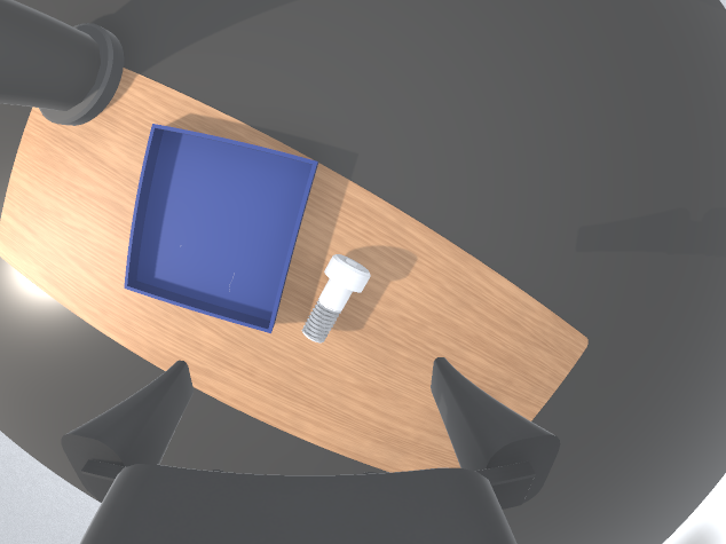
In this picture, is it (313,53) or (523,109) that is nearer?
(313,53)

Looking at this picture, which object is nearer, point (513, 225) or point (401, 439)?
point (513, 225)

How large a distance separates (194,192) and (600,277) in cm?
36.6

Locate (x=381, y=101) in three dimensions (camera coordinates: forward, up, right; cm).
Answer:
(24.9, 12.6, 1.5)

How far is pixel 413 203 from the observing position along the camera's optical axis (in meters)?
0.270

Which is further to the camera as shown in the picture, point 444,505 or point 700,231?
point 700,231

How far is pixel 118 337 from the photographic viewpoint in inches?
10.85

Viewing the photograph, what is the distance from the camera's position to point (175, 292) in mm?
267

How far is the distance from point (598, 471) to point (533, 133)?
1.467 feet

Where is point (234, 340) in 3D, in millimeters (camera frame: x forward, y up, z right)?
(285, -57, -107)

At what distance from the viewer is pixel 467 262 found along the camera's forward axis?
0.934 ft

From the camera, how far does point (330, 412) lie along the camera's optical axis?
0.310 m

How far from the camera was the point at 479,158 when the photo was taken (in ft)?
0.870

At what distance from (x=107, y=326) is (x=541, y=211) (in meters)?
0.396

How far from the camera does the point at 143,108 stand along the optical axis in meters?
0.230

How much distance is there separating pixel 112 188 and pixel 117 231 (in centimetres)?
3.7

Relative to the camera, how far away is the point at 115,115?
22.8 cm
